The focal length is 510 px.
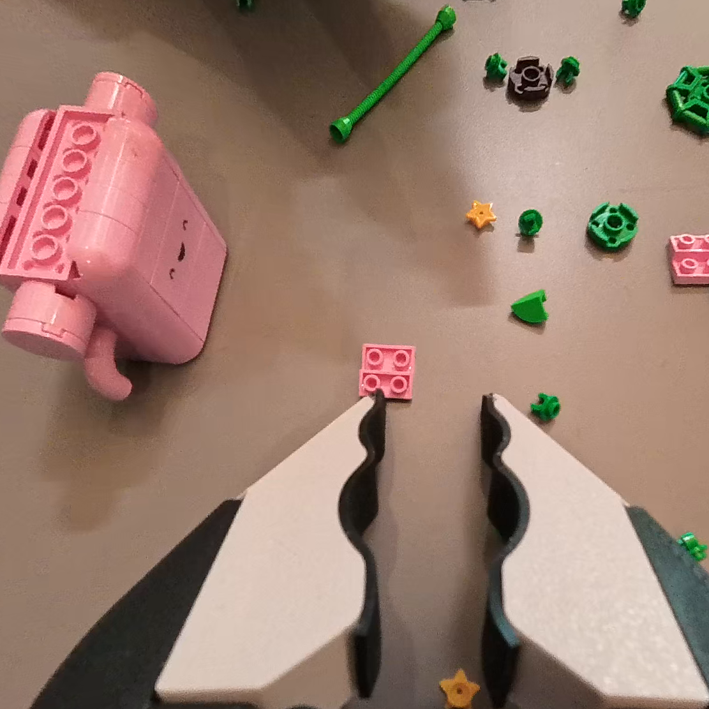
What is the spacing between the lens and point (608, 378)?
0.149 metres

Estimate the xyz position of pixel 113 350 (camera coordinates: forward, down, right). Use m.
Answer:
(0.154, 0.002, -0.063)

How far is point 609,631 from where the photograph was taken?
6.0cm

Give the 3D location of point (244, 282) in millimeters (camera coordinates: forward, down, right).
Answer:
(183, -20, -33)

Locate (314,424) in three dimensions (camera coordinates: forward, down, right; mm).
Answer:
(158, 23, -10)

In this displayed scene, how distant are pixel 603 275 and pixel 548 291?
0.019 m

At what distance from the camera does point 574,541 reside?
0.076 meters

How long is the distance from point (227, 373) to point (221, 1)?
0.157 m

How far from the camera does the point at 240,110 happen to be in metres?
0.215

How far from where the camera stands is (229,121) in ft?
0.699

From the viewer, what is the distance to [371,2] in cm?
23.0

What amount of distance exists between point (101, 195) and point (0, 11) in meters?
0.164

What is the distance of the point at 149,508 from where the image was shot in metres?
0.154

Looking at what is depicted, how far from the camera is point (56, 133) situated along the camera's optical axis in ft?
0.491

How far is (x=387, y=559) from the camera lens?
0.449 feet
